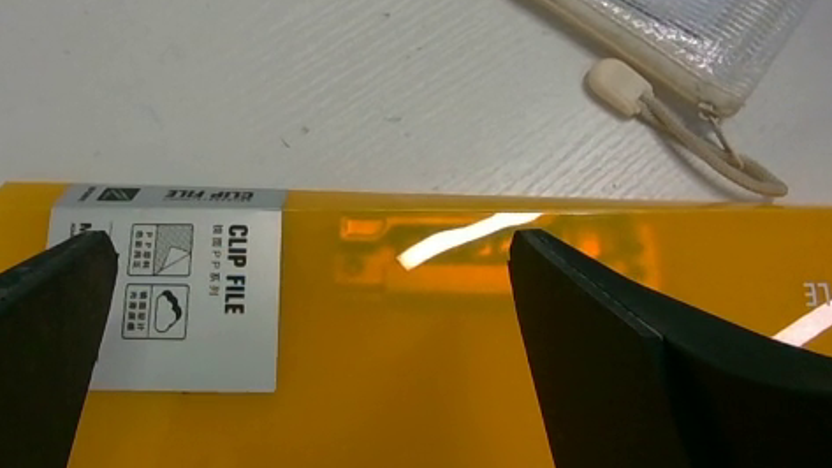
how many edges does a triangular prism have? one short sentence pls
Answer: A triangular prism has nine edges.
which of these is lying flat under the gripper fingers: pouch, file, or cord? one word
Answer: File
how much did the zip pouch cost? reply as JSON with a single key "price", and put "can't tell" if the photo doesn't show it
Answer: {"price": "can't tell"}
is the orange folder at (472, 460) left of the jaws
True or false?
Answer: false
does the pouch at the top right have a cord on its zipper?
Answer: Yes, it does
